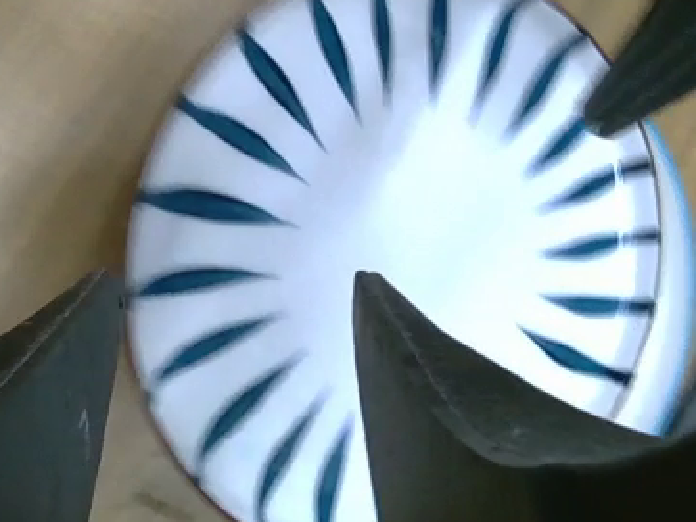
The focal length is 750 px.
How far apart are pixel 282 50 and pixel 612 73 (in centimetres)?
9.9

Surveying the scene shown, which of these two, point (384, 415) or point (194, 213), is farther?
point (194, 213)

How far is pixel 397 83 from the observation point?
0.832 ft

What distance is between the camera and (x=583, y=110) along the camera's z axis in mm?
192

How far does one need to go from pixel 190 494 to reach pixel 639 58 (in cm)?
19.8

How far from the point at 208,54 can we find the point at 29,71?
5.9cm

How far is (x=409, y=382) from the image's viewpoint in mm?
98

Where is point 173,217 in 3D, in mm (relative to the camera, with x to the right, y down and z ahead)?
(-53, -13, 223)

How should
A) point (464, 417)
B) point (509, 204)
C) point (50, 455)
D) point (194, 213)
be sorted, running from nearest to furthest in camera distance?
point (464, 417) → point (50, 455) → point (194, 213) → point (509, 204)

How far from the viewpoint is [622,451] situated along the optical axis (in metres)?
0.067

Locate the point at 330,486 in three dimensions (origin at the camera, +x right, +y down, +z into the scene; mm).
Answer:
(-7, 75, 260)

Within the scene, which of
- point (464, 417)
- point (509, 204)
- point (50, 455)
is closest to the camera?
point (464, 417)

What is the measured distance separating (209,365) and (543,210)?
13.7cm

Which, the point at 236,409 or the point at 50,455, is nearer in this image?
the point at 50,455

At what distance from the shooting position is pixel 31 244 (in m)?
0.235

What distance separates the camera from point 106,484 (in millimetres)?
253

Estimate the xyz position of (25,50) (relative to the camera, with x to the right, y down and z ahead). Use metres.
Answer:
(-0.104, -0.067, 0.227)

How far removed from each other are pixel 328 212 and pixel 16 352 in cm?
16.3

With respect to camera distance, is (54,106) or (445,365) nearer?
(445,365)

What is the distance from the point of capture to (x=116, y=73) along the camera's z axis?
239mm

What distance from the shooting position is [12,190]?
0.758 ft

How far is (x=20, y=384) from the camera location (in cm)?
9.0

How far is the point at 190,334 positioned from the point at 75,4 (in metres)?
0.113
